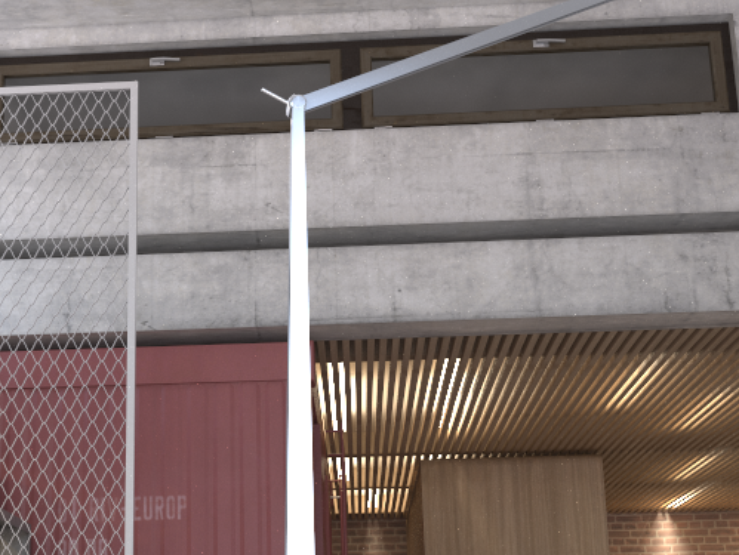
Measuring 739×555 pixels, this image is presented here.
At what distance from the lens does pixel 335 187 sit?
7300mm

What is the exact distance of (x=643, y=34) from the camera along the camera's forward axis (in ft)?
25.2

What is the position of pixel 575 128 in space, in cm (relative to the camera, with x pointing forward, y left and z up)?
(741, -113, 82)

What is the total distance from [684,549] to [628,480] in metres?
2.46

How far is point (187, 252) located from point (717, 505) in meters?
8.62

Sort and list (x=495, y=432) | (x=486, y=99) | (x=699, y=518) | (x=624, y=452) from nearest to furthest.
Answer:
(x=486, y=99) < (x=495, y=432) < (x=624, y=452) < (x=699, y=518)

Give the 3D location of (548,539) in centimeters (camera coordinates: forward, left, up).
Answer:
(1055, -145, -213)

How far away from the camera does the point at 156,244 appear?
24.2 ft

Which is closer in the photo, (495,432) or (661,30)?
(661,30)

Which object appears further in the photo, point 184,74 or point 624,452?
point 624,452

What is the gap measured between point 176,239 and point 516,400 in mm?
2884

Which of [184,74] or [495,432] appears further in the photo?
[495,432]

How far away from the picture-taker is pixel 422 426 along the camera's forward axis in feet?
32.2

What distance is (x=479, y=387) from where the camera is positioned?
857 centimetres

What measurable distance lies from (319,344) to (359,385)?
3.49 feet

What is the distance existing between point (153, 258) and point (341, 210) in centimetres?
108

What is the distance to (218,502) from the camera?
686cm

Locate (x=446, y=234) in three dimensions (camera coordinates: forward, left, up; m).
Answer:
(7.42, -0.43, 0.24)

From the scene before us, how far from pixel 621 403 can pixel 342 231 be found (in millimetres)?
2962

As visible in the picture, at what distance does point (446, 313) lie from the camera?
7.07 m

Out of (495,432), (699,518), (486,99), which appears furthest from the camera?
(699,518)

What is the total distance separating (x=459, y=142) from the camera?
7.38 meters

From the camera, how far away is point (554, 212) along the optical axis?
7255mm
